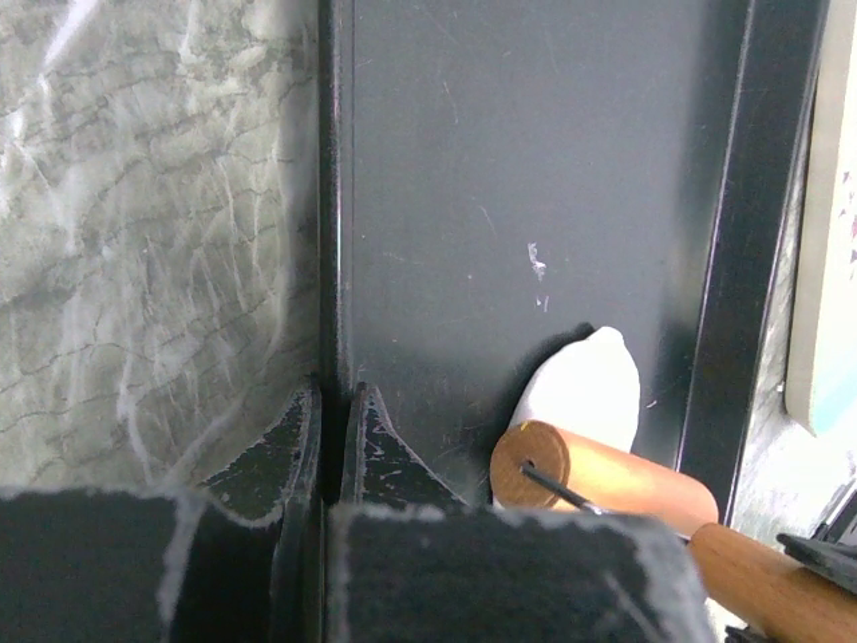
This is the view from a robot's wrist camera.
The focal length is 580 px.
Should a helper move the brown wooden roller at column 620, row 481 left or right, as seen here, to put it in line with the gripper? left
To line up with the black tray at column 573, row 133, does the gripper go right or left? right
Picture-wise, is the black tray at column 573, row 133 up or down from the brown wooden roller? up
